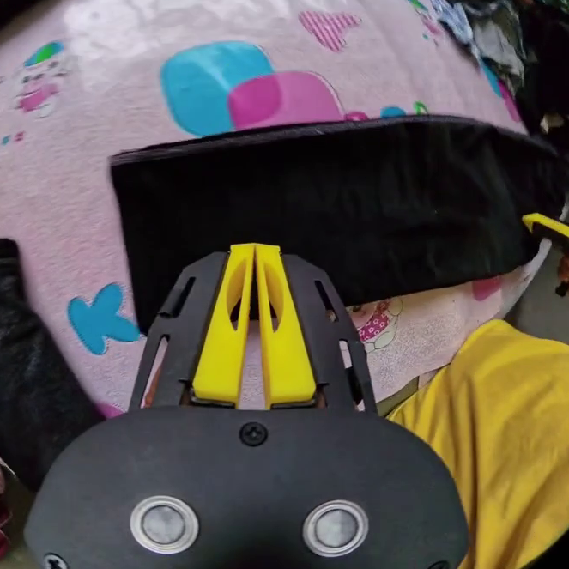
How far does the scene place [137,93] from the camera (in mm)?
198

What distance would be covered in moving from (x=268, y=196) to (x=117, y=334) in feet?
0.82

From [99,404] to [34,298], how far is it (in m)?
0.18

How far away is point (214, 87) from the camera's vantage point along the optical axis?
8.79 inches

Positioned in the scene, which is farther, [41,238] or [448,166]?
[448,166]

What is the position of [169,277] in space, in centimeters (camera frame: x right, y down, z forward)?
(-12.7, -0.6, 24.8)

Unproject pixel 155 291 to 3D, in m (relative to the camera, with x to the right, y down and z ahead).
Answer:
(-0.145, 0.010, 0.249)

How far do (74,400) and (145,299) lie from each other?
0.18m

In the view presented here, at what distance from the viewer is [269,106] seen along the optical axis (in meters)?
0.24

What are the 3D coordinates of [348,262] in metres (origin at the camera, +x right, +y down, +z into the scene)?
(0.079, -0.026, 0.290)

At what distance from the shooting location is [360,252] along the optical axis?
291mm

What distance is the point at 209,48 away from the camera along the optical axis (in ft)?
0.68

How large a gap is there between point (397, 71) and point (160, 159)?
0.39m

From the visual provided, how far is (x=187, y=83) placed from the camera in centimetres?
21.3

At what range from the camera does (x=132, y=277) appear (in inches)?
9.52

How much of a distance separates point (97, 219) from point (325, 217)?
0.27 metres

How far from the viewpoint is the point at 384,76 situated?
270 millimetres

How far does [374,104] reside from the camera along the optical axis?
0.909 feet

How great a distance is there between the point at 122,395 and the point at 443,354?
0.54m
